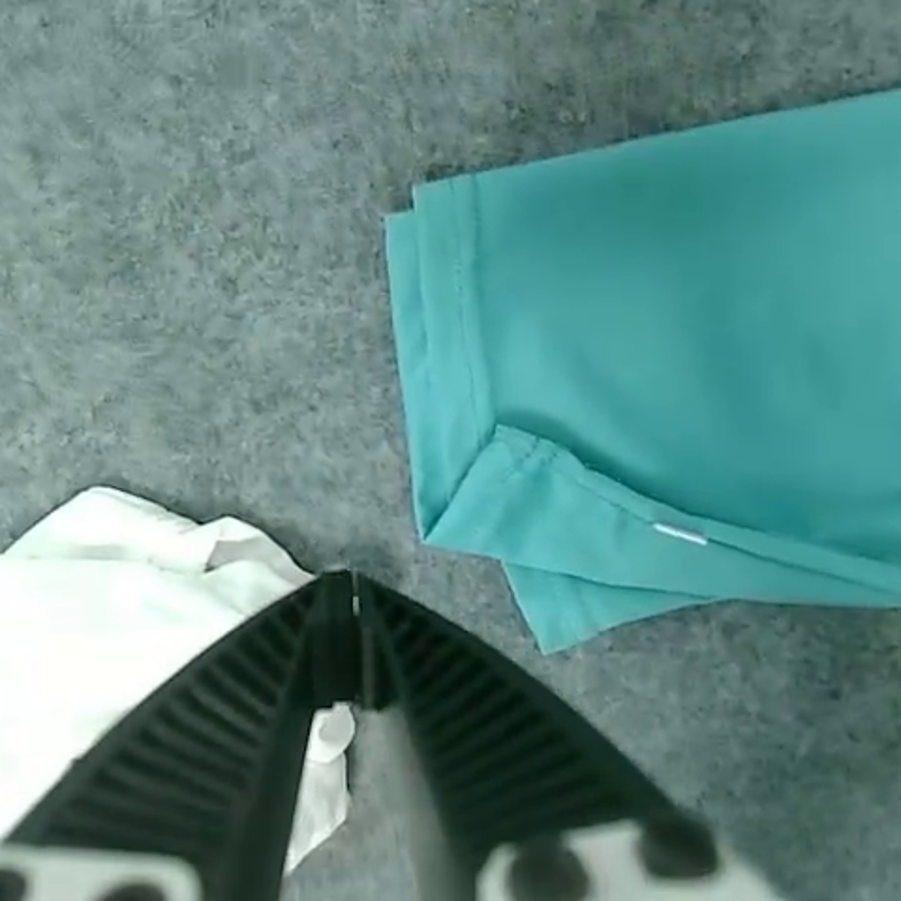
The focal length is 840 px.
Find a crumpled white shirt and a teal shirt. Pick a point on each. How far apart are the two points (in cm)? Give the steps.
Crumpled white shirt: at (53, 657), depth ≈ 25.2 cm
Teal shirt: at (727, 395), depth ≈ 25.1 cm
Gap across the image ≈ 21.4 cm
Depth gap = 25.2 - 25.1 = 0.1 cm
Straight-line distance = √(gap across the image² + depth gap²) = √(21.4² + 0.1²) = 21.4 cm
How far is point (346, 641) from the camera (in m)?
0.122
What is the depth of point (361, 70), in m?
0.257
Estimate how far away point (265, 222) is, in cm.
26.3
